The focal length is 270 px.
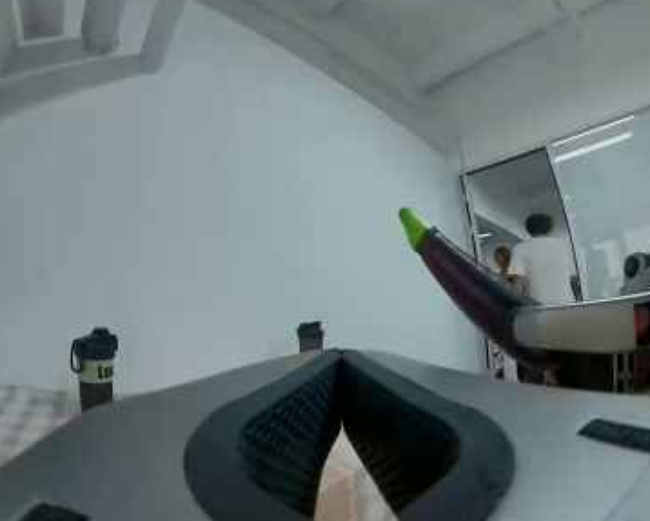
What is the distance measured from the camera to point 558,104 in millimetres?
1800

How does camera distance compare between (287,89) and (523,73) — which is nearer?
(287,89)

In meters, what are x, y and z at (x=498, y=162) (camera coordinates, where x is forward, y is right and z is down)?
(2.331, 1.762, -0.943)

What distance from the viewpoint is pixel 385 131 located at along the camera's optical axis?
6.039 feet

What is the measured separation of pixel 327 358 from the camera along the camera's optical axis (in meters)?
0.107

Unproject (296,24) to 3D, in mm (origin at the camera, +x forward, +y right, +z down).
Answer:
(1533, -237, -1699)

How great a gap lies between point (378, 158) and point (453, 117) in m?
1.709

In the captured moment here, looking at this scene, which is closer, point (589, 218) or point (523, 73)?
point (589, 218)

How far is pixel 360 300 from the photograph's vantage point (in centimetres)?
140.4

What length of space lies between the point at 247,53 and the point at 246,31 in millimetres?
165

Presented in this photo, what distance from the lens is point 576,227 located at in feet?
5.977

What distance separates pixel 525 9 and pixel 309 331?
321.7 centimetres

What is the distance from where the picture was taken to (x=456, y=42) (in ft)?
6.691

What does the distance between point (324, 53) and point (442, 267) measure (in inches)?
87.60

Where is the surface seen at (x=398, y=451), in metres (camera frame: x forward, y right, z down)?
(0.078, 0.022, 0.061)

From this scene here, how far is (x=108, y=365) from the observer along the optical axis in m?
0.502

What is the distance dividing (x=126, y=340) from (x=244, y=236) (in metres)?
0.533

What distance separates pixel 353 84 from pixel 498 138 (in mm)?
1637

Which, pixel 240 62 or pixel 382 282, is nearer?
pixel 240 62

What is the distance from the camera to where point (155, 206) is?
2.702 ft

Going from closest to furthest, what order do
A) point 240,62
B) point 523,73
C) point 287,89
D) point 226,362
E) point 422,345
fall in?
point 226,362 < point 240,62 < point 287,89 < point 422,345 < point 523,73

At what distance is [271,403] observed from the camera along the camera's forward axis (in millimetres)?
72

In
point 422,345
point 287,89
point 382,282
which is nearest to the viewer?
point 287,89
